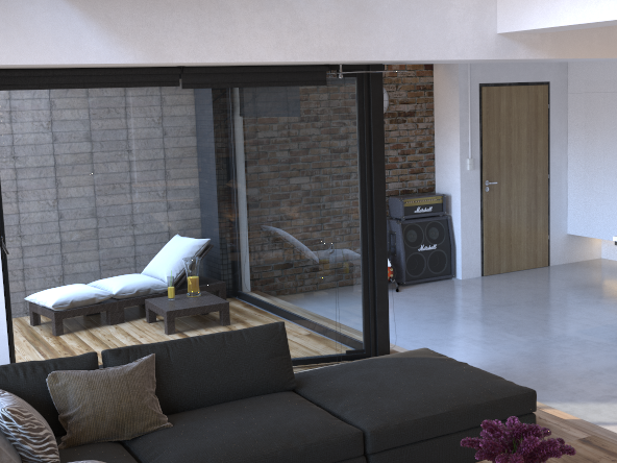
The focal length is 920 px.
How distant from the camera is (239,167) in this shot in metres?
6.23

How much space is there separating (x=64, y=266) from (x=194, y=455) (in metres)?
2.56

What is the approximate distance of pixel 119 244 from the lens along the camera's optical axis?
6152mm

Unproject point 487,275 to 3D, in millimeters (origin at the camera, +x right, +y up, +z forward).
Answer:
(2000, -495, 10264)

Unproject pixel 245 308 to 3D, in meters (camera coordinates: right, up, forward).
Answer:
(-0.43, -0.53, 6.37)

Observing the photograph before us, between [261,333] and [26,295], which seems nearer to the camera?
[261,333]

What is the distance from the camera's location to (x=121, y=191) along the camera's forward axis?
6107 mm

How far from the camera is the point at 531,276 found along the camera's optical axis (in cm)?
1012

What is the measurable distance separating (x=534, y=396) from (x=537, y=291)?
490 centimetres

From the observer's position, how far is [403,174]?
1016cm

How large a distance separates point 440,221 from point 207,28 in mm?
5405

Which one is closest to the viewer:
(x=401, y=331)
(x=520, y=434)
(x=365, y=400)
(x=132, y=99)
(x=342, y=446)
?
(x=520, y=434)

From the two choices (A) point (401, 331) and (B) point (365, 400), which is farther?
(A) point (401, 331)

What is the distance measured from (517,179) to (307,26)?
5435mm

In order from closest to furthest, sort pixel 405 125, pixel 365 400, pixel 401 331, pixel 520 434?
pixel 520 434, pixel 365 400, pixel 401 331, pixel 405 125

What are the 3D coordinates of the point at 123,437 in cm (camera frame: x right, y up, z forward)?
(-82, -92, 416)

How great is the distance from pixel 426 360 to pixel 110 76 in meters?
2.44

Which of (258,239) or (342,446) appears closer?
(342,446)

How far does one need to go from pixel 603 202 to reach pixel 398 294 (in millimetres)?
2651

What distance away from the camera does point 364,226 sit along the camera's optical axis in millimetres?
6429

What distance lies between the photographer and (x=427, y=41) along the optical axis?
584 cm

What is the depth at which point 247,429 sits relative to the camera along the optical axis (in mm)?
4152

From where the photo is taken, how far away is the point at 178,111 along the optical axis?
20.0 ft
